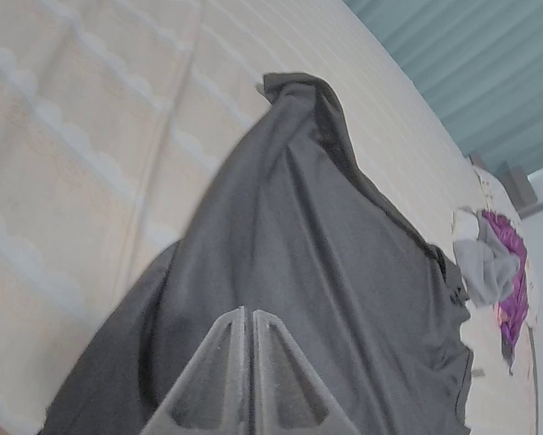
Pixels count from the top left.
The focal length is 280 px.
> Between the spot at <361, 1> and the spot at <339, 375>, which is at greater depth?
the spot at <361, 1>
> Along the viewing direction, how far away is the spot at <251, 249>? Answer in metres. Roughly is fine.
around 0.22 meters
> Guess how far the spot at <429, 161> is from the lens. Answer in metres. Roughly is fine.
around 0.71 meters
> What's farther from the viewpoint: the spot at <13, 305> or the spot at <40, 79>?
the spot at <40, 79>
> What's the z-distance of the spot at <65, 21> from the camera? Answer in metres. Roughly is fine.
around 0.17 meters
